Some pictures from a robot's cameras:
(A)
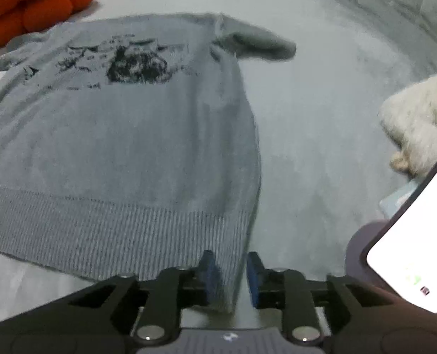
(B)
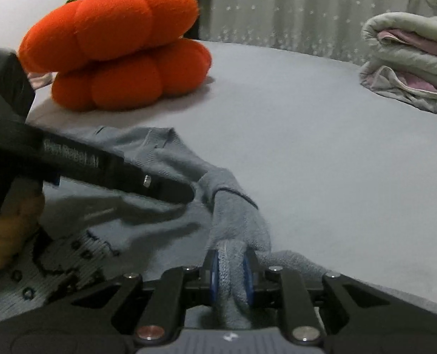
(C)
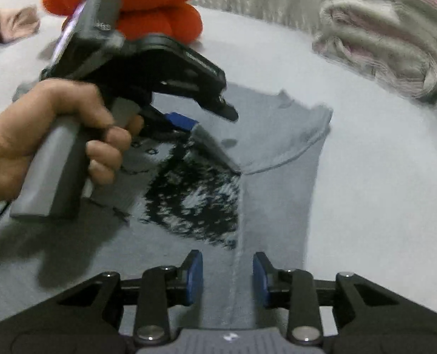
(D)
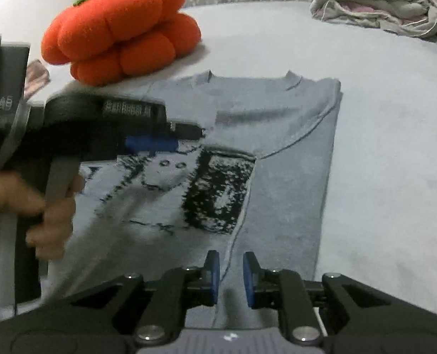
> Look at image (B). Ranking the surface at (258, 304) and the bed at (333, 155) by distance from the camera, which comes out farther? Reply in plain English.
I'd go with the bed at (333, 155).
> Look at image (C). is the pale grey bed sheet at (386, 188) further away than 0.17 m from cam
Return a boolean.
True
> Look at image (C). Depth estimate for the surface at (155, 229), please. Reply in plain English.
Around 0.177 m.
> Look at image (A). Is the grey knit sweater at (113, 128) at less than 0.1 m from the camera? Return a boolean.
False
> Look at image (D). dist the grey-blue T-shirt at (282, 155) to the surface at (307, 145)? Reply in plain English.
It's about 0.032 m.
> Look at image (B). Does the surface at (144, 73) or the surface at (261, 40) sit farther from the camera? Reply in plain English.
The surface at (261, 40) is farther.
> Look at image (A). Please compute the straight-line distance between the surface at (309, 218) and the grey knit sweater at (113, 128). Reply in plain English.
~0.196 m
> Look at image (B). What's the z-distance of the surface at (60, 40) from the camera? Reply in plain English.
That's 0.318 m.
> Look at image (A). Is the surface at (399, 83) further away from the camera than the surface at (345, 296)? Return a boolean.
True
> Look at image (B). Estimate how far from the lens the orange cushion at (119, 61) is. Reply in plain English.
It's about 0.406 m away.
